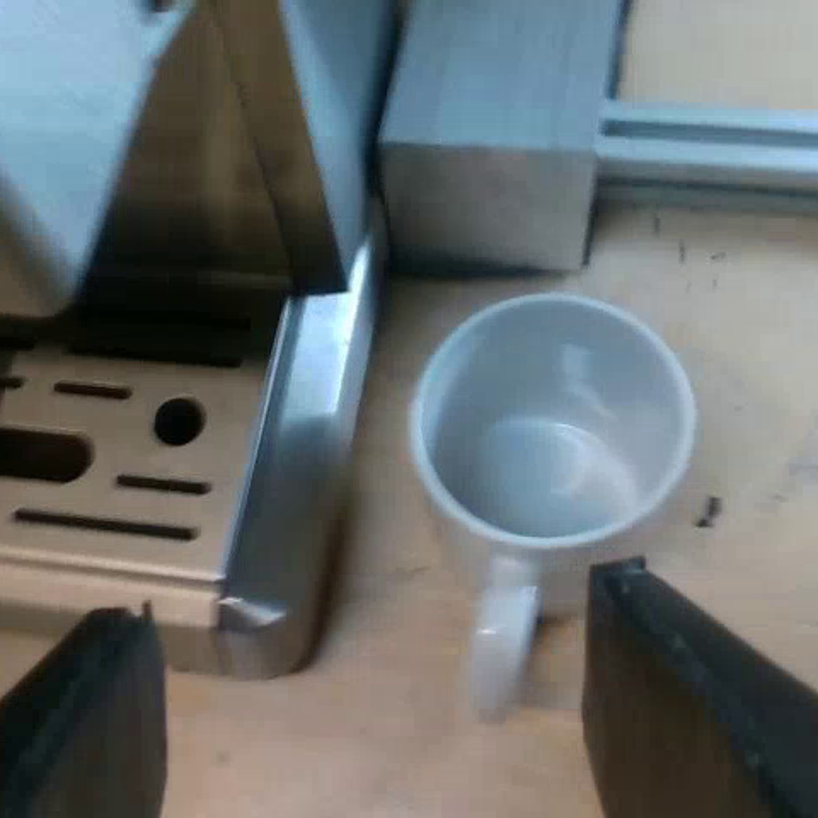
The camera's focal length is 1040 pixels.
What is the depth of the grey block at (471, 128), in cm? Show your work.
Actual size ≈ 7.7 cm
Edge pixels: (383, 117), (598, 145)
Size in pixels = sqrt((598 - 383)^2 + (145 - 117)^2) = 217 px
Depth = focal length * actual size / size in pixels = 1040 * 7.7 / 217 = 36.9 cm
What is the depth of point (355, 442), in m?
0.42
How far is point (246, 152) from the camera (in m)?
0.33
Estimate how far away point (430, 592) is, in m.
0.39
